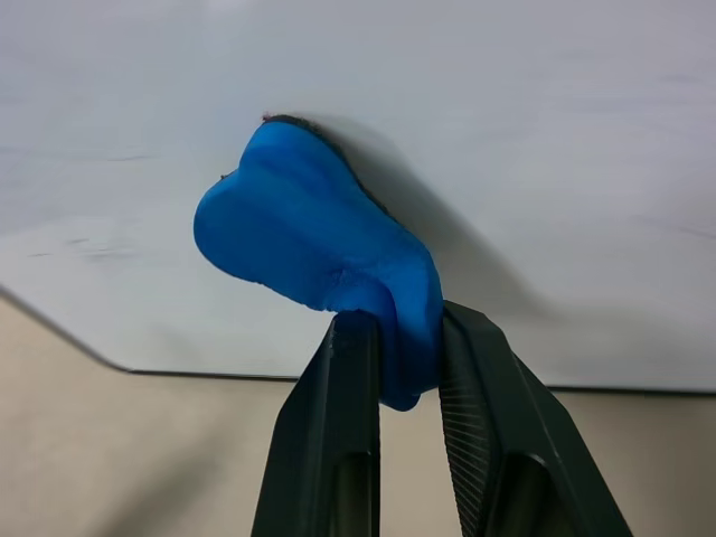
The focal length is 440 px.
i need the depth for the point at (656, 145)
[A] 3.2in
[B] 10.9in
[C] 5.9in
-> A
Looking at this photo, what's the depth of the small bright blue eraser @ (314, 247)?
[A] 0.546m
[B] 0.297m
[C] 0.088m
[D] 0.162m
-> C
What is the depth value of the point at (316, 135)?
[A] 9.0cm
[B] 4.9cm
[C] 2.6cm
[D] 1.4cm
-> A
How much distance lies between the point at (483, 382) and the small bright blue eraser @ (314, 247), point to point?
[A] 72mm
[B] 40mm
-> B
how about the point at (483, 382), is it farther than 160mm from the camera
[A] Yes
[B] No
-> B
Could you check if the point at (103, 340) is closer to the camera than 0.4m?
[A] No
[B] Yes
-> B
